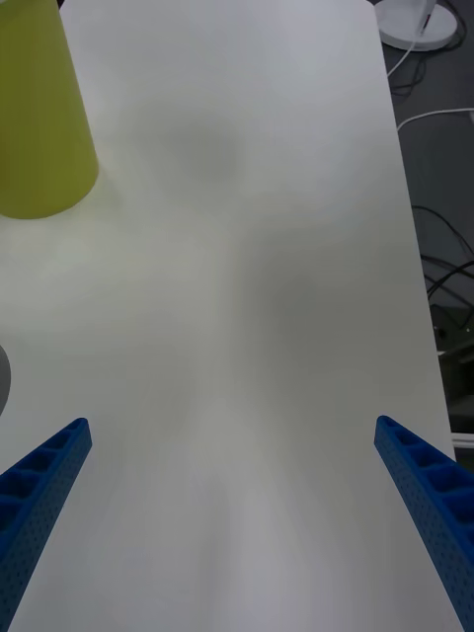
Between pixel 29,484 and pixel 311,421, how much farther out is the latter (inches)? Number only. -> 9.1
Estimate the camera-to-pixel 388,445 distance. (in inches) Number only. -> 6.2
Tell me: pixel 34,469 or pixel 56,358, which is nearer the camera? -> pixel 34,469
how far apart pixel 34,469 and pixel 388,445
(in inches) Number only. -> 5.4
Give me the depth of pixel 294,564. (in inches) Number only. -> 12.5
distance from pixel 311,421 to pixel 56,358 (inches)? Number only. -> 10.4
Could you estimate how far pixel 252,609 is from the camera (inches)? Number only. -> 12.0
